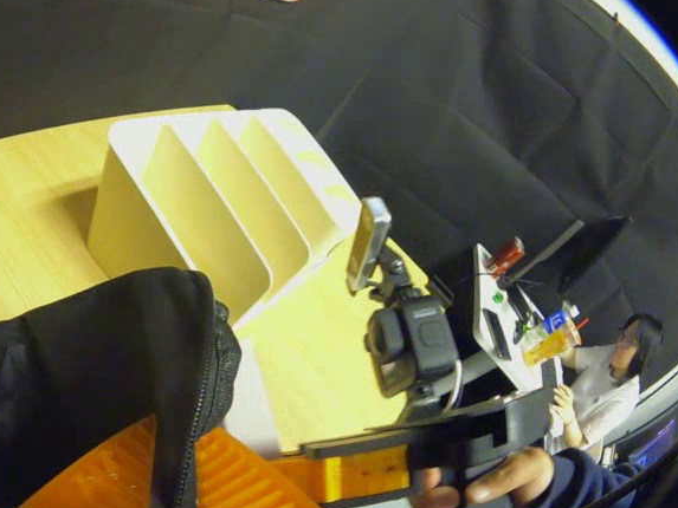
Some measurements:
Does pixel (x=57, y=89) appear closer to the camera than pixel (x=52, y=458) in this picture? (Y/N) N
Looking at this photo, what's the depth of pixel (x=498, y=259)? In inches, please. It's roughly 49.3 inches from the lens.
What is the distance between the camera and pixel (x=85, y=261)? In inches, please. Estimated at 14.6 inches.
